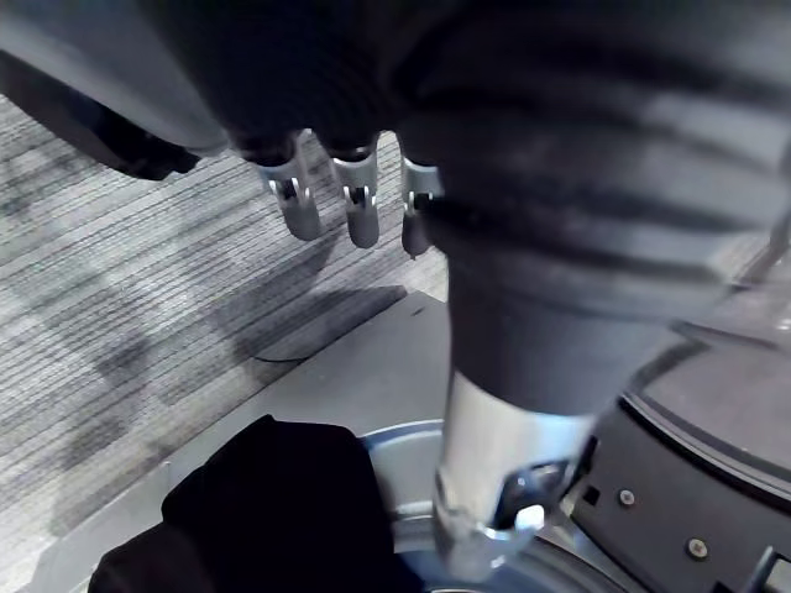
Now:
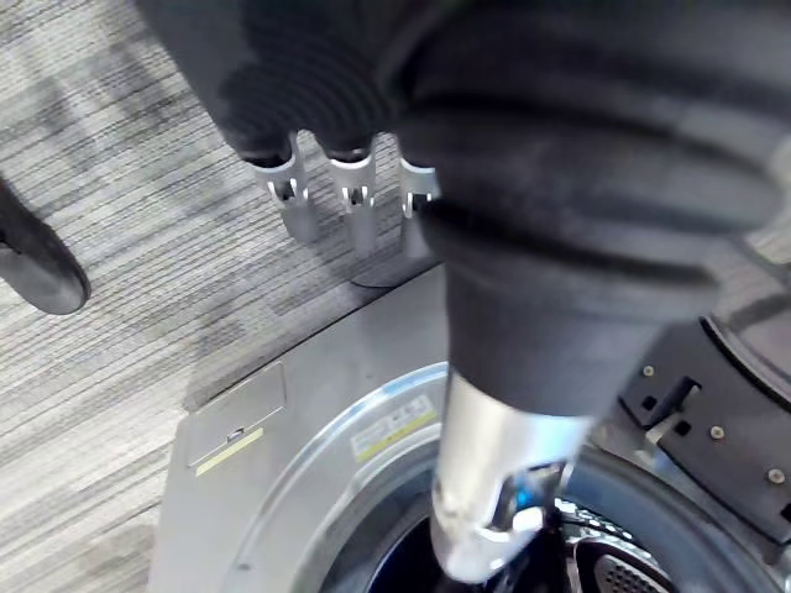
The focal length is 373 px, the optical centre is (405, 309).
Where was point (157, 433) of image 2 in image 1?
[19, 569]
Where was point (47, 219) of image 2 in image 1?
out of view
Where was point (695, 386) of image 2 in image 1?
[598, 442]
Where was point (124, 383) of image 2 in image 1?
out of view
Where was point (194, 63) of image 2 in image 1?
on the gripper
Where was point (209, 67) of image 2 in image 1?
on the gripper
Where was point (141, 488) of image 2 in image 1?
out of view
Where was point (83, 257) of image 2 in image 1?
out of view
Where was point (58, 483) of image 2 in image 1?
out of view
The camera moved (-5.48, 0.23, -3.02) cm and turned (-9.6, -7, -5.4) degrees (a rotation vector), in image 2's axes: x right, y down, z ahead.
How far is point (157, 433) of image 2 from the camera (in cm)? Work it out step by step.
Match in image 1: (19, 569)
Lens distortion: too large to triangulate
Depth by eye ≈ 55.6 cm
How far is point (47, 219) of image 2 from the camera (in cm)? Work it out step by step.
Match in image 1: out of view, so can't triangulate
Depth by eye ≈ 39.3 cm
